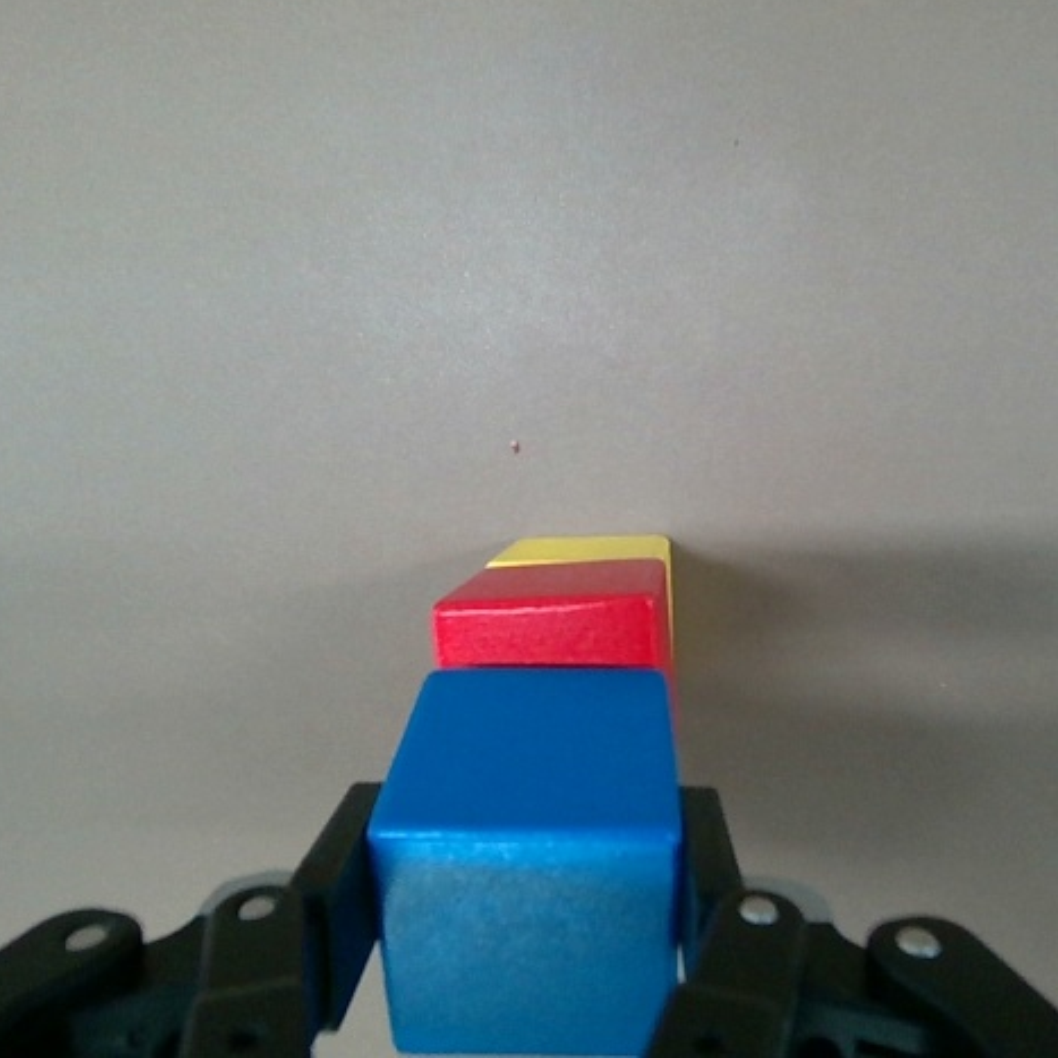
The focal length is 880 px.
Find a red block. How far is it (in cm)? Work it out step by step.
Pixel: (542, 615)
Edge pixels: (433, 616), (667, 616)
Apparent size = 667 - 433 = 234 px
Real size ~ 4.9 cm
Distance from the camera = focal length * real size / apparent size = 880 * 4.9 / 234 = 18.4 cm
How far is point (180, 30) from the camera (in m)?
0.28
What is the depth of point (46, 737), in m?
0.32
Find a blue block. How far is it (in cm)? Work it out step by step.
Pixel: (529, 809)
Edge pixels: (374, 860), (678, 860)
Apparent size = 678 - 374 = 304 px
Real size ~ 4.6 cm
Distance from the camera = focal length * real size / apparent size = 880 * 4.6 / 304 = 13.3 cm
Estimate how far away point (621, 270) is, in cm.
27.3
